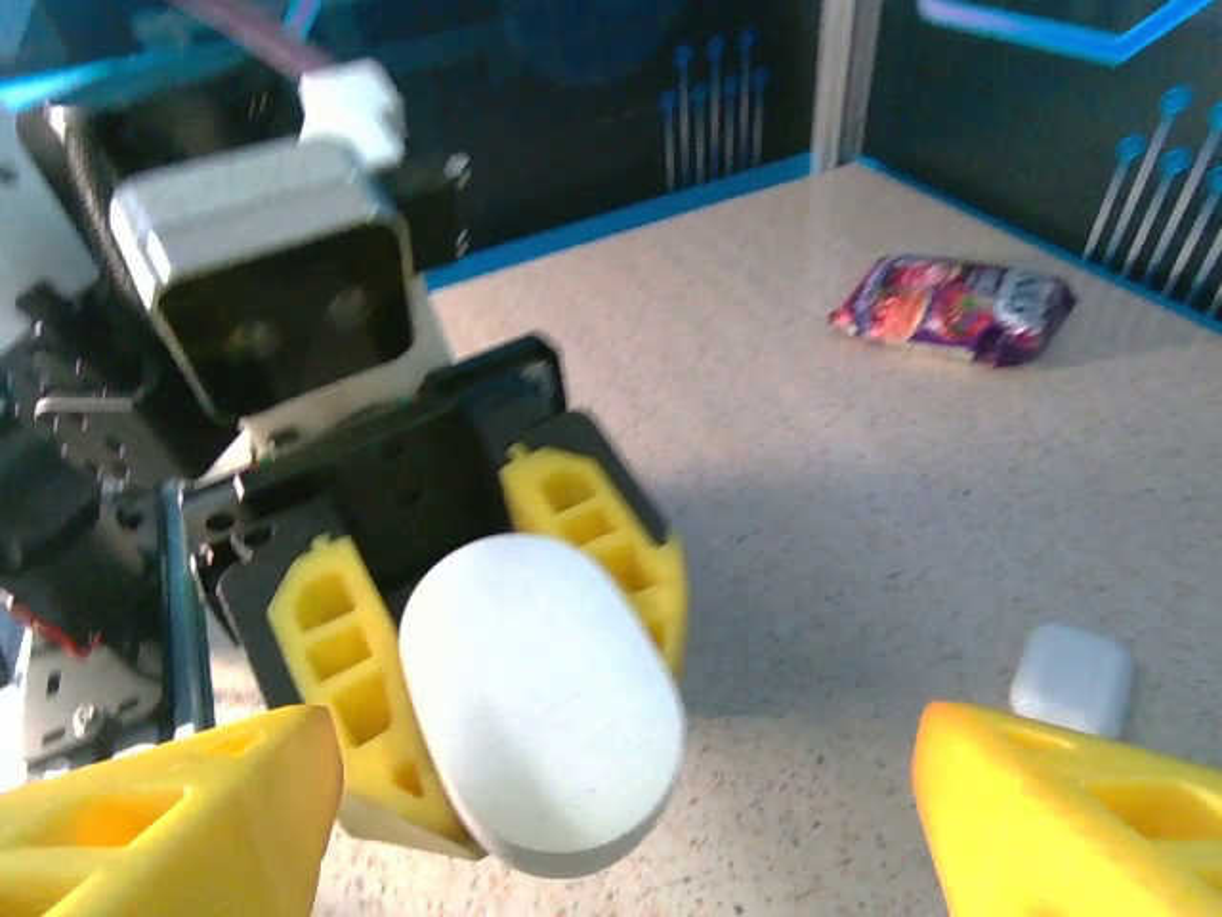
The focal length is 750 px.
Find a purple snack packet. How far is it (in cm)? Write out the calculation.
Pixel: (982, 314)
Edges: (857, 286), (1057, 328)
Apparent span = √((1057 − 857)² + (328 − 286)²) = 204 px
Real span ≈ 14.4 cm
Distance from the camera = focal length × real span ÷ apparent span = 750 × 14.4 ÷ 204 = 52.9 cm
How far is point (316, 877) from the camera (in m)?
0.088
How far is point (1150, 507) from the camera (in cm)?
42.7
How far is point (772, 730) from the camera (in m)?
0.350
